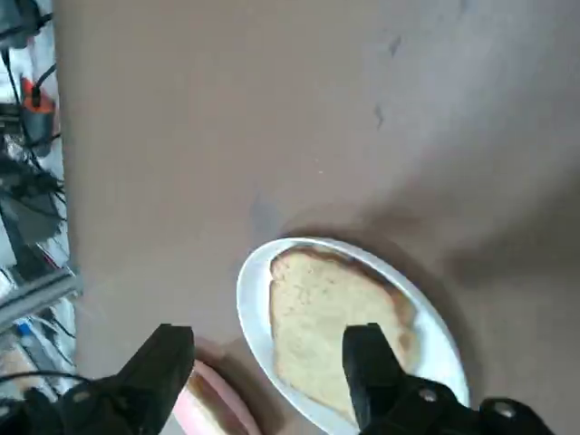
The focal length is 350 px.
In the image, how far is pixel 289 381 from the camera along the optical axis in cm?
30.0

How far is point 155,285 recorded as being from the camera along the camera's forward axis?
1.460ft

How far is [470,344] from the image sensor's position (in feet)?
0.663

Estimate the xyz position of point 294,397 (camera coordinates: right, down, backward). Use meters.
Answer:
(0.002, 0.155, -0.307)

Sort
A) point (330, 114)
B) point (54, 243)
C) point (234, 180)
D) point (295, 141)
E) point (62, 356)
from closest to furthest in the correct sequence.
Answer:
point (330, 114), point (295, 141), point (234, 180), point (54, 243), point (62, 356)

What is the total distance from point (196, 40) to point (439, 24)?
6.45 inches

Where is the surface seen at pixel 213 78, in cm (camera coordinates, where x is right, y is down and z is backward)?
(-5.6, -10.0, -24.5)

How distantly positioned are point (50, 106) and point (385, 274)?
0.461 m

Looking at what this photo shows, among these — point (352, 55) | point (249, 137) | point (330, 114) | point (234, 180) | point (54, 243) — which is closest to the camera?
point (352, 55)

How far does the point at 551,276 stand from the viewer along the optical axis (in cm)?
16.3

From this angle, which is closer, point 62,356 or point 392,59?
point 392,59

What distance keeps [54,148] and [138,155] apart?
228 mm

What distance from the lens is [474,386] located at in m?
0.212

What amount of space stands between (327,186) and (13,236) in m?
0.653

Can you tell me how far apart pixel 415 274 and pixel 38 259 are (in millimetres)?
820

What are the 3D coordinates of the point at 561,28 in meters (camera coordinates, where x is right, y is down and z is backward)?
(0.099, -0.071, -0.129)

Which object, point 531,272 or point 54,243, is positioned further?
point 54,243

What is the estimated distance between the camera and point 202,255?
347mm

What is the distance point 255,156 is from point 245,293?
11.7cm

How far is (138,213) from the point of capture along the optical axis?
0.398 meters

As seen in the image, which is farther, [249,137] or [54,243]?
[54,243]

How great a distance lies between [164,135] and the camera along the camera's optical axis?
0.308 metres

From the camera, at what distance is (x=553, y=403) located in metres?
0.186
